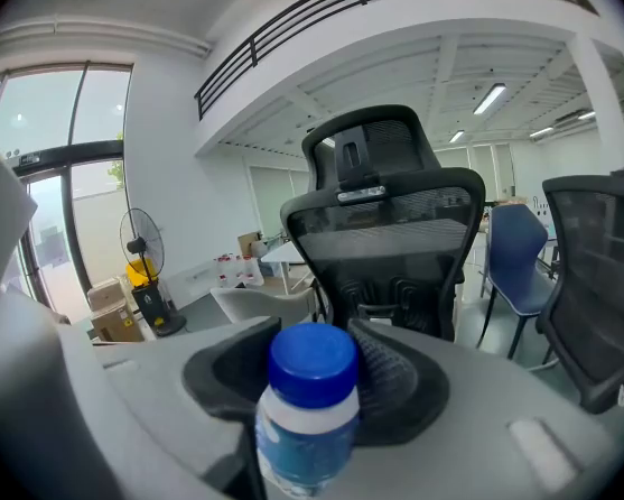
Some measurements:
Query: How much distance separates the camera from point (182, 264)?
Result: 7.5 feet
Query: What distance is point (281, 284) from the camera at?
Result: 9.0 feet
Query: Let me know the depth of point (182, 257).
Result: 7.6 feet
Query: Which of point (229, 200) and point (176, 210) is the camera farther from?
Result: point (229, 200)
